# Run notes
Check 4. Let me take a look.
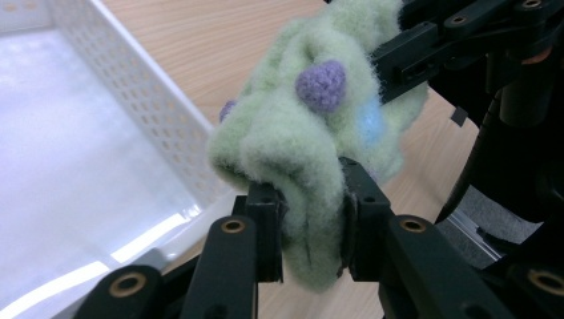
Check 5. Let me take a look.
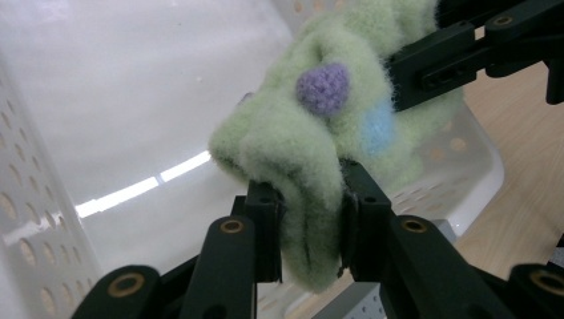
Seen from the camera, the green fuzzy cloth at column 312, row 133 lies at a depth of 8 cm.
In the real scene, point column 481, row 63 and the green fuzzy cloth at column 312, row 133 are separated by 6 cm, point to point.
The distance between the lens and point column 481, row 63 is 9 cm.
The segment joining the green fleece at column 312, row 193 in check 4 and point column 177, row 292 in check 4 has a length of 4 cm.
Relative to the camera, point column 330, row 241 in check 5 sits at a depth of 8 cm.
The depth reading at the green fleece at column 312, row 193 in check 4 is 8 cm.
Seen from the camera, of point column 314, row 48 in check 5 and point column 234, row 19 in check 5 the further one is point column 234, row 19 in check 5.
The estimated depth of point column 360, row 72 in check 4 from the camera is 10 cm.
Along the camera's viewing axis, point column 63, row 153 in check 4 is 22 cm out.
